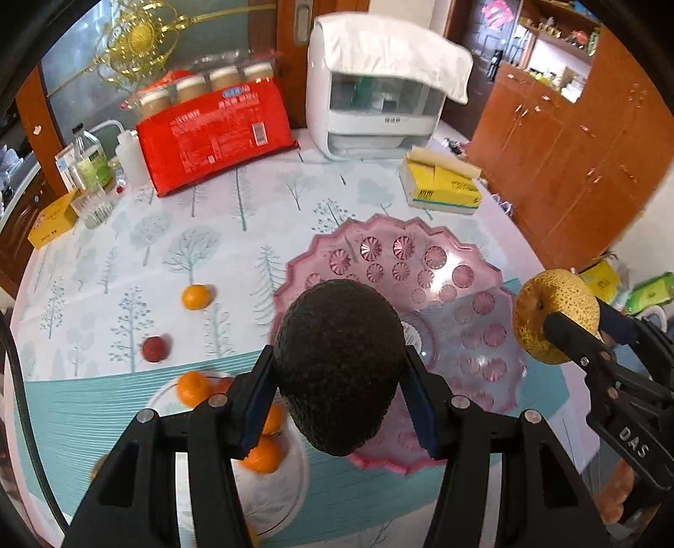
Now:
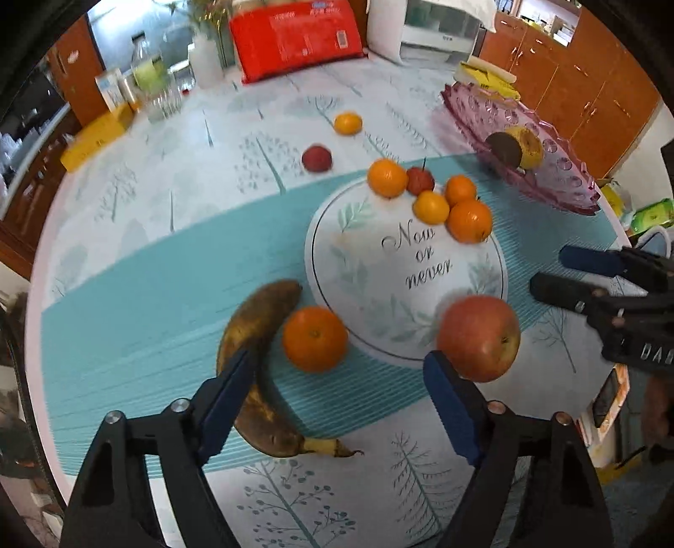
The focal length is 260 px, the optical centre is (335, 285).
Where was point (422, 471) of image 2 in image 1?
out of view
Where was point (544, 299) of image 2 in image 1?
moved
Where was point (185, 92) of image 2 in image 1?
[119, 190]
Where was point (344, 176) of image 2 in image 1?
[174, 368]
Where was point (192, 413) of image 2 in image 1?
on the gripper
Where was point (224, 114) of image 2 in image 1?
[126, 246]
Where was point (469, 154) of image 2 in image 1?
hidden
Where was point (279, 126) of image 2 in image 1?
[151, 281]
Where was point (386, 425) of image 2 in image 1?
out of view
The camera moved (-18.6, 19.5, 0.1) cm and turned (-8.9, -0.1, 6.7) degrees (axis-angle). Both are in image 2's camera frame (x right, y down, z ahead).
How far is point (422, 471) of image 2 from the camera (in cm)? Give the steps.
In image 1: out of view, so can't triangulate
Estimated depth: about 15.7 cm
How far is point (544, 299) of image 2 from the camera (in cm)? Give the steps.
In image 1: it moved, so can't triangulate
Estimated depth: about 11.5 cm
